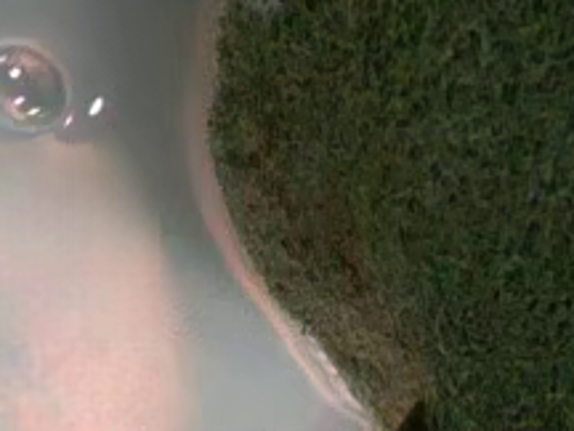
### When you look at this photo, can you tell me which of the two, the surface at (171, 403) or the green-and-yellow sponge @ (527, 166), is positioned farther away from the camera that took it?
surface at (171, 403)

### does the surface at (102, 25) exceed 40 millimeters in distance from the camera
yes

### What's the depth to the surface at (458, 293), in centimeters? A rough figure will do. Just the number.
8

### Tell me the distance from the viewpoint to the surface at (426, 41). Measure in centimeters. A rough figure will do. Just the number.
7

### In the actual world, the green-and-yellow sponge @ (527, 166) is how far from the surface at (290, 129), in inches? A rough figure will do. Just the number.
1

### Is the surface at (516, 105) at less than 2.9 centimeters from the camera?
no

